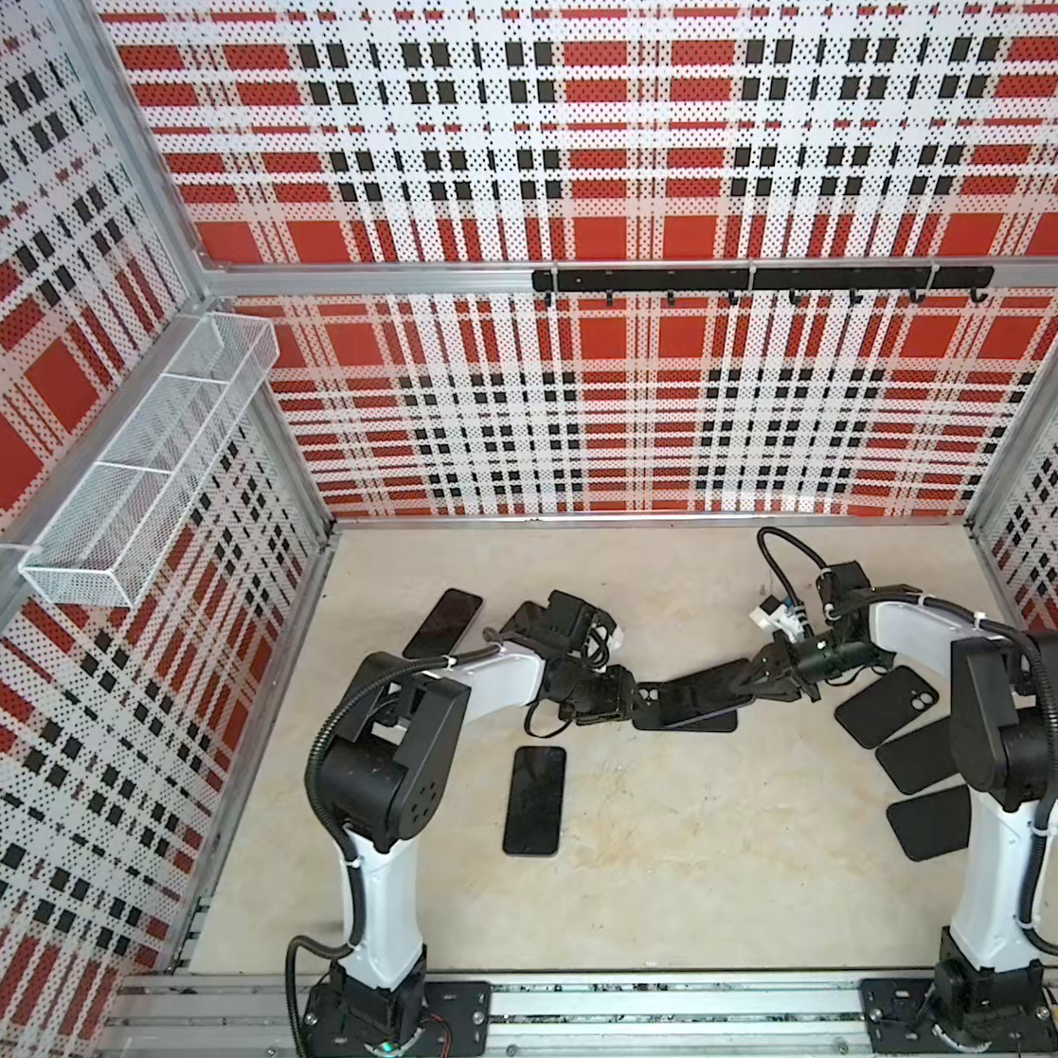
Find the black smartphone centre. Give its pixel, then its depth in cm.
(532, 827), 88.3 cm
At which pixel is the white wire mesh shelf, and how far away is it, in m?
(102, 546), 0.692 m
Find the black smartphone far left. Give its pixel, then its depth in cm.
(455, 611), 111.7 cm
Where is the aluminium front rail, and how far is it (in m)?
(627, 1045), 0.741 m
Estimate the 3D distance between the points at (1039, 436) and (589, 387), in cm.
70.8
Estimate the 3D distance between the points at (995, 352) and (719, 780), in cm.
74.4
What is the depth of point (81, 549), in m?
0.685
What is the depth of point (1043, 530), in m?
1.099
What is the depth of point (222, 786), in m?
0.968
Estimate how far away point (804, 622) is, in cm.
93.3
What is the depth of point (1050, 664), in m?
0.575
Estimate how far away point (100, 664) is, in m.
0.753
